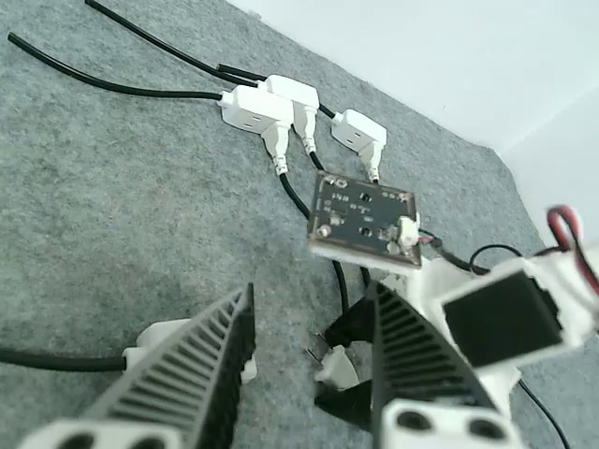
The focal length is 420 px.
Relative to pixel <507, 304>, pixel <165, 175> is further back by 75 millimeters.
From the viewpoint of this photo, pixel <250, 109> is 307 millimeters away.
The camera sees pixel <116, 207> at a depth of 223 millimeters.
